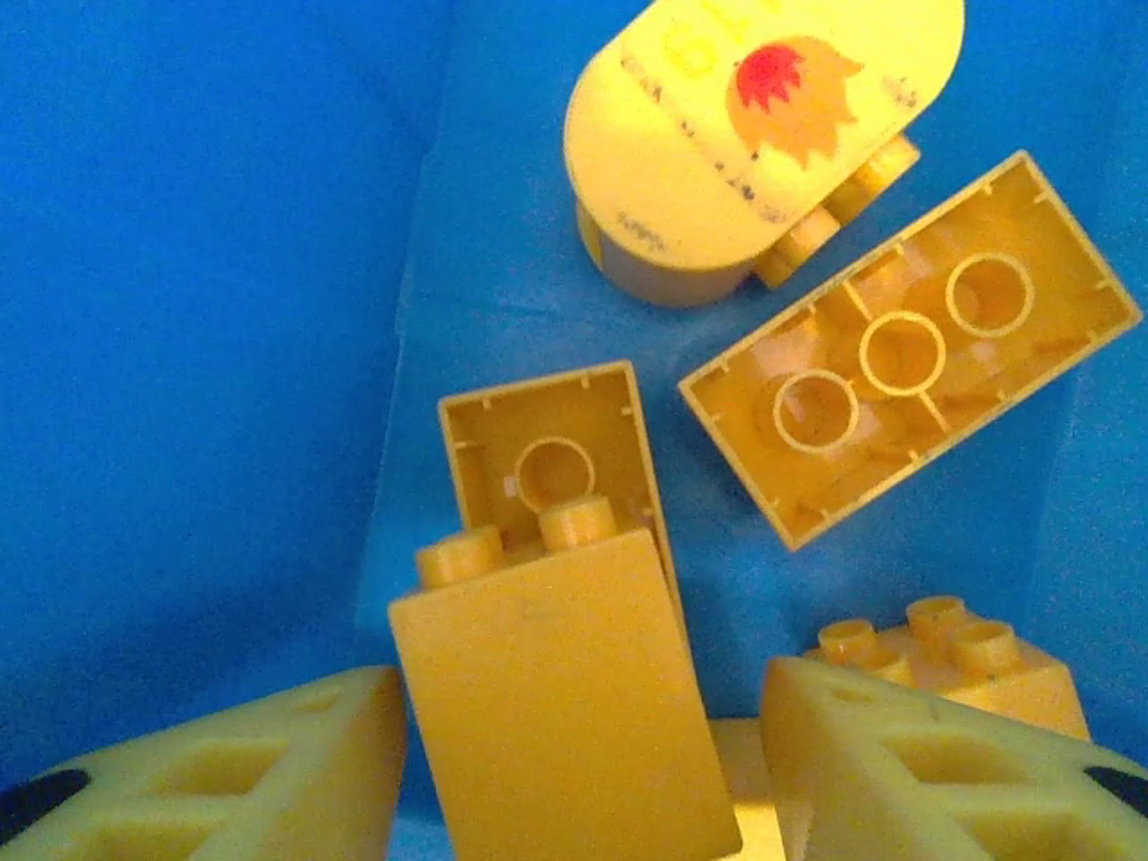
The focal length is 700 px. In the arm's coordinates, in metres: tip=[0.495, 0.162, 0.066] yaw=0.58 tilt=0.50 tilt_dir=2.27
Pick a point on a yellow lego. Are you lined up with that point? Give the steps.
Yellow lego: at (991, 295)
Spot straight below the gripper: (584, 696)
Error right in the image: about 0.066 m
Error up in the image: about 0.056 m
Image right, in the arm's axes = (cos(yaw), sin(yaw)) = (cos(0.58), sin(0.58)) = (0.836, 0.548)
Image up, in the arm's axes = (-sin(yaw), cos(yaw)) = (-0.548, 0.836)
Move = error right * image right + error up * image up = 0.066 * (0.836, 0.548) + 0.056 * (-0.548, 0.836) = (0.024, 0.083) m
Goal = tip + move = (0.495, 0.162) + (0.024, 0.083) = (0.519, 0.245) m
Distance to move = sqrt(0.024^2 + 0.083^2) = 0.086 m
Lined up (within 0.02 m)? 0.086 >= 0.02, so no
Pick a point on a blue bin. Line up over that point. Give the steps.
Blue bin: at (391, 198)
Spot straight below the gripper: (584, 696)
Error right in the image: about -0.032 m
Error up in the image: about 0.077 m
Image right, in the arm's axes = (cos(yaw), sin(yaw)) = (cos(0.58), sin(0.58)) = (0.836, 0.548)
Image up, in the arm's axes = (-sin(yaw), cos(yaw)) = (-0.548, 0.836)
Move = error right * image right + error up * image up = -0.032 * (0.836, 0.548) + 0.077 * (-0.548, 0.836) = (-0.069, 0.047) m
Goal = tip + move = (0.495, 0.162) + (-0.069, 0.047) = (0.426, 0.209) m
Distance to move = sqrt((-0.069)^2 + 0.047^2) = 0.083 m
Lined up already (within 0.02 m)? 0.083 >= 0.02, so no
